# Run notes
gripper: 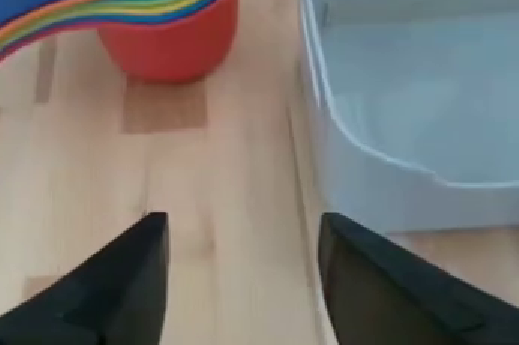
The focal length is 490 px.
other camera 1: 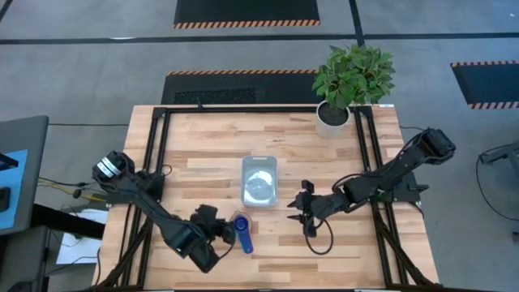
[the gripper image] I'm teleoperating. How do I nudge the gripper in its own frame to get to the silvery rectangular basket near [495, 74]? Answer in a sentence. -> The move that takes the tool tip to the silvery rectangular basket near [495, 74], in its own frame, is 0.145 metres to the right, 0.005 metres up and 0.162 metres forward.
